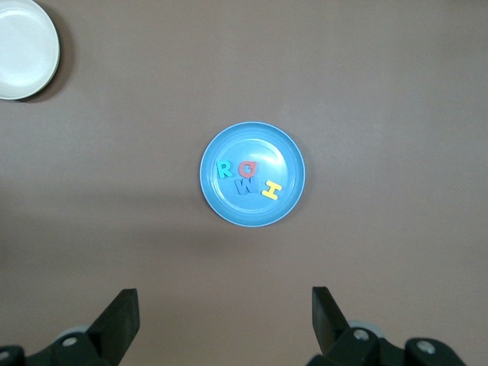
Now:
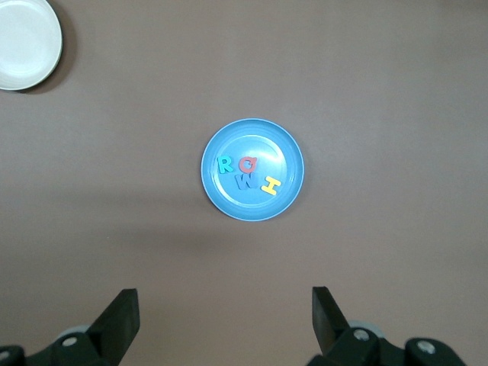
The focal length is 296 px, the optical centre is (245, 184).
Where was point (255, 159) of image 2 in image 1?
[255, 163]
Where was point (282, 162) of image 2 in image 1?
[283, 166]
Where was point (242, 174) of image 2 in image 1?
[242, 178]
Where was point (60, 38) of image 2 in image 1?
[58, 46]
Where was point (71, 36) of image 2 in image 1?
[68, 44]
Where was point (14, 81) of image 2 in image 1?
[14, 90]
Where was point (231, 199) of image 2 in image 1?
[231, 204]
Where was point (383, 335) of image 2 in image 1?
on the gripper
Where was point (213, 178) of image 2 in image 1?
[213, 184]
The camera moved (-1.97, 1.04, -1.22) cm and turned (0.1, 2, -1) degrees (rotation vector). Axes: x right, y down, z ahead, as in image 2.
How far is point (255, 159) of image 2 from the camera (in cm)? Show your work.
Same point in image 1: (255, 163)
Lens distortion: small
Without the rotation = (255, 163) rotated by (-0.1, -2, 1) degrees = (245, 164)
Shift in x = 245 − 255 = -10 px
Pixels from centre = 245 − 245 = 0 px
Depth = (focal length × move right − pixels from centre × move ahead) / shift = (296 × (-1.97) − 0 × (-1.22)) / (-10) = (-583.12 − 0) / (-10) = -583.12 / (-10) = 58.3 cm
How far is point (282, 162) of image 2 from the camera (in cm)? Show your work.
Same point in image 1: (283, 166)
Lens distortion: small
Without the rotation = (283, 166) rotated by (-0.1, -2, 1) degrees = (273, 167)
Shift in x = 273 − 282 = -9 px, too small to triangulate
Depth by eye ≈ 58.0 cm
